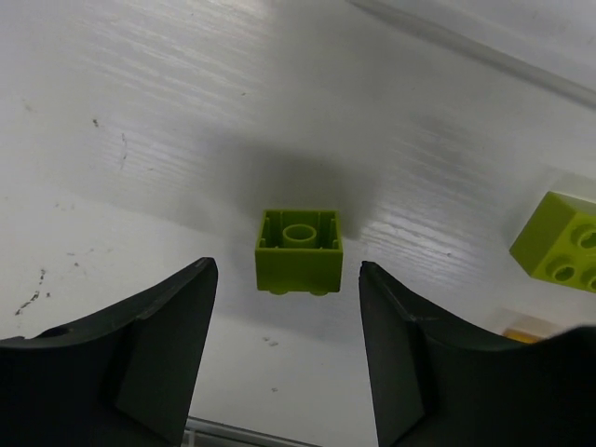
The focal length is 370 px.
Say whether the arm needs to shift left or right to align with the lime green two-tube brick seen at (553, 247). Answer: Right
Could you estimate how far the lime green two-tube brick seen at (553, 247) is from the camera? Answer: 14cm
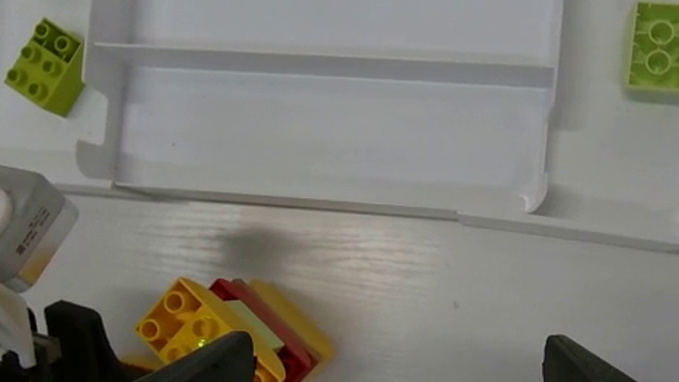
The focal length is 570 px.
Say whether the arm needs to shift left or right to align with the lime green brick seen at (44, 75). Answer: Left
Could you estimate how far the lime green brick seen at (44, 75) is from the camera? Answer: 34cm
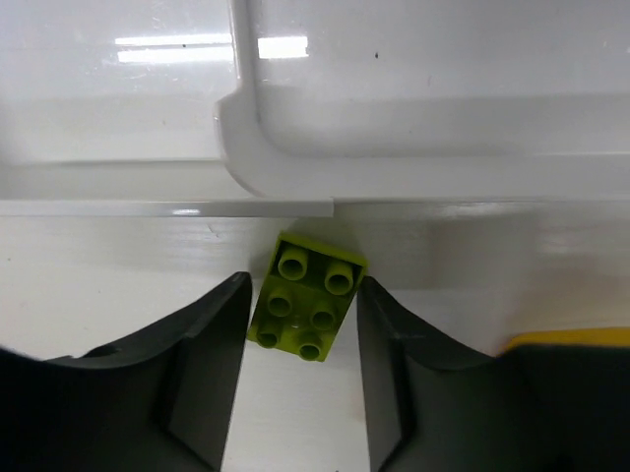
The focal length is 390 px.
Could you estimate how far the lime green two-tube brick seen at (313, 277) is from the camera? Answer: 14cm
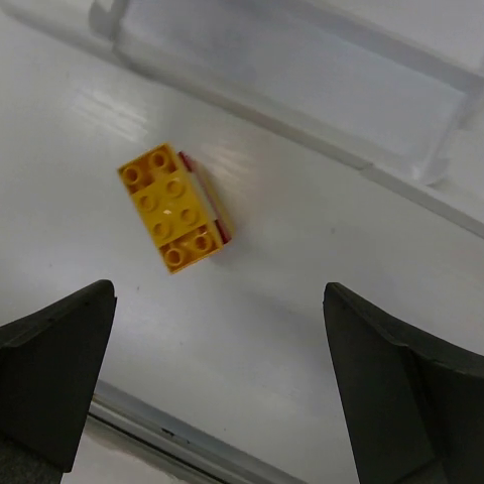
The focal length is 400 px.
Could you estimate how far the block seen at (185, 217) is from the camera? Answer: 21cm
